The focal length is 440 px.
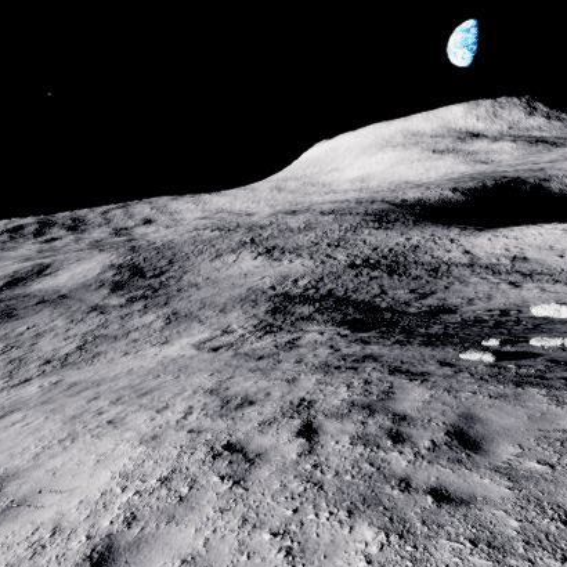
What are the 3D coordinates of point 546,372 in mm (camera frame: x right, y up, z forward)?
(4292, -1431, 7782)

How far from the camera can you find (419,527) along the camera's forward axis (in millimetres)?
3801

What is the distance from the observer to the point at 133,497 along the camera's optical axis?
5223mm

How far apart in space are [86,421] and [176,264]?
170ft

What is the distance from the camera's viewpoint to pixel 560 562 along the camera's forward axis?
127 inches

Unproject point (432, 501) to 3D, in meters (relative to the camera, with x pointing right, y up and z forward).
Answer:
(1.27, -1.88, 4.16)

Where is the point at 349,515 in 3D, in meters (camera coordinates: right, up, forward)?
(0.55, -1.99, 4.10)

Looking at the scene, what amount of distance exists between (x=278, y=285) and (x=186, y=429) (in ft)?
107

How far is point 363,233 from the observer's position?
214 feet

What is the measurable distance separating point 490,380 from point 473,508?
3967mm

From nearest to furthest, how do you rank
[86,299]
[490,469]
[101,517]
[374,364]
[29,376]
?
[490,469]
[101,517]
[374,364]
[29,376]
[86,299]

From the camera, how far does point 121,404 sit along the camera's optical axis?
10761 millimetres

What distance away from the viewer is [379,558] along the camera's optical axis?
3.52m

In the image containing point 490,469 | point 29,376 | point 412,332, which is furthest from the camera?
point 29,376

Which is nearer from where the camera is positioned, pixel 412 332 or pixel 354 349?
pixel 354 349

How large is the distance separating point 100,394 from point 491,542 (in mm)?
11536

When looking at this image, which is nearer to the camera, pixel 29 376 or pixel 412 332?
pixel 412 332

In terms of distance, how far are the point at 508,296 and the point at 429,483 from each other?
25.2m

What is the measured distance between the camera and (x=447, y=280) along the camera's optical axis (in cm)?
3550

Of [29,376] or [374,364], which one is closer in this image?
[374,364]

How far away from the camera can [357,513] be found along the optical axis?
411cm

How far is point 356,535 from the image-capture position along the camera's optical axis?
3810 mm

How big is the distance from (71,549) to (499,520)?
386cm
